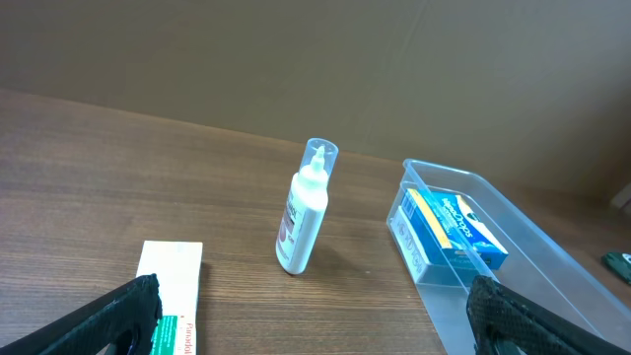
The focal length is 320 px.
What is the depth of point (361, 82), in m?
0.575
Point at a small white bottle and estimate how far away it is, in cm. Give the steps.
Position in the image: (308, 200)
Edge pixels: (287, 201), (324, 211)
Size in pixels = √((324 − 287)² + (211 − 201)²) = 38 px
Actual size ≈ 3.7 cm
Distance from the camera = focal length × actual size / size in pixels = 320 × 3.7 / 38 = 31.2 cm
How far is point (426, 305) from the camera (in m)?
0.342
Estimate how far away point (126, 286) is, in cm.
8.3
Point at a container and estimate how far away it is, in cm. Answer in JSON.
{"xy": [539, 271], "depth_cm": 34.8}
